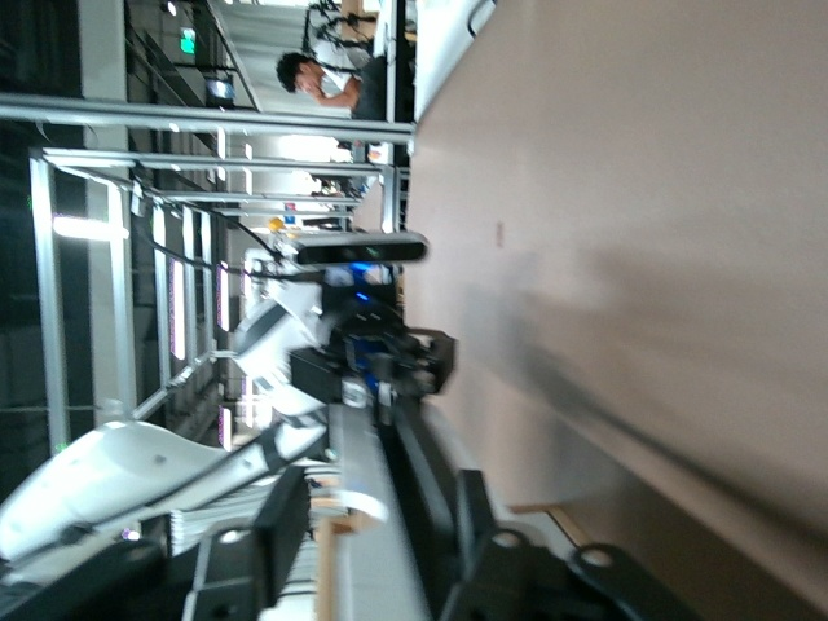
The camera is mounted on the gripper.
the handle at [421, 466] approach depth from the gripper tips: 4.7 cm
